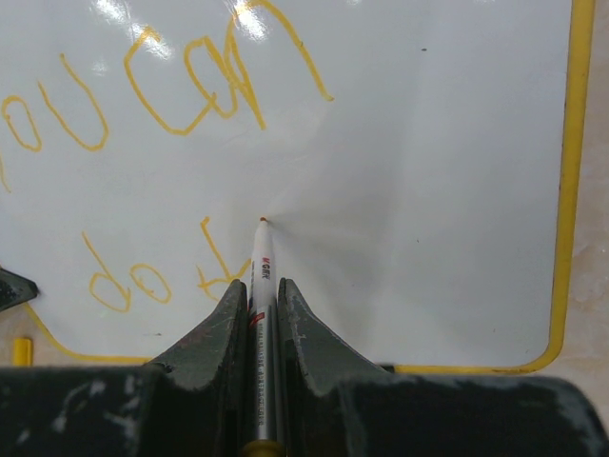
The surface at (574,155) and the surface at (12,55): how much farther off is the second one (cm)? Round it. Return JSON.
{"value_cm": 3}
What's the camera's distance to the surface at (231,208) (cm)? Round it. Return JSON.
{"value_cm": 21}
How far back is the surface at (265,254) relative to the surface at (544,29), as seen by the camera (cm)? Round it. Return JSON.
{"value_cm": 3}
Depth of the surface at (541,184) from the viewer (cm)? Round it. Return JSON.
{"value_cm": 17}
